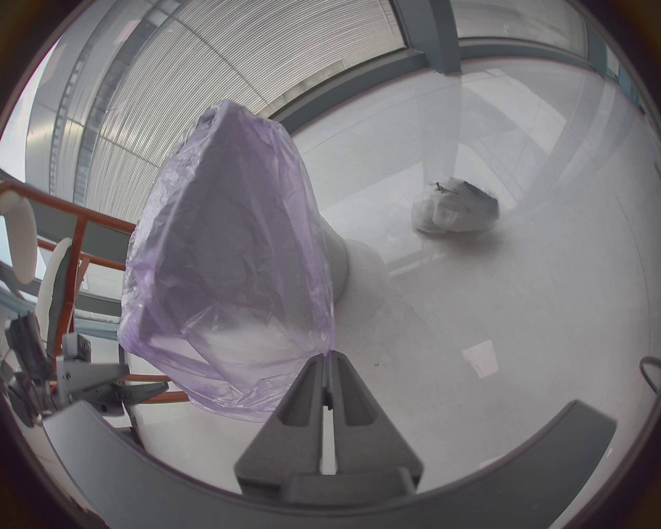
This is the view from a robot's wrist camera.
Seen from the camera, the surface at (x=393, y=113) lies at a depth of 31.3 cm.
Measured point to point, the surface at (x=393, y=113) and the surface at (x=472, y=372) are 49.8 cm apart.
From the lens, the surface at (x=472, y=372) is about 16.5 cm away.
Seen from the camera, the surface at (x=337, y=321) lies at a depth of 26.7 cm.
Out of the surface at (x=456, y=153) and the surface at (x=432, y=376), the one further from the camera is the surface at (x=456, y=153).
